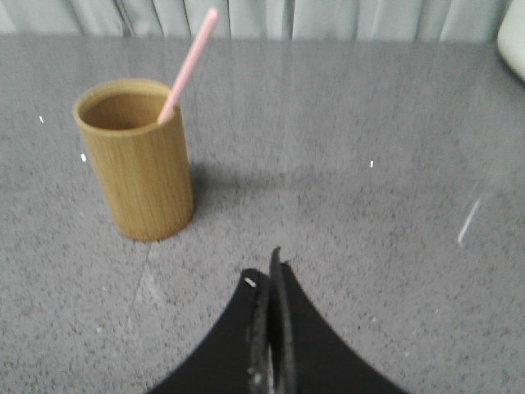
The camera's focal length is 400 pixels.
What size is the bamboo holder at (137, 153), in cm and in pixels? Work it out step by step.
Real size ≈ 14.7 cm
Opposite edges: (115, 80), (171, 234)
Size in pixels = √((171 - 115)² + (234 - 80)²) = 164 px
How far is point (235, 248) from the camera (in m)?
0.383
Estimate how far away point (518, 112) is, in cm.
54.4
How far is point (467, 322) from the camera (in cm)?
33.0
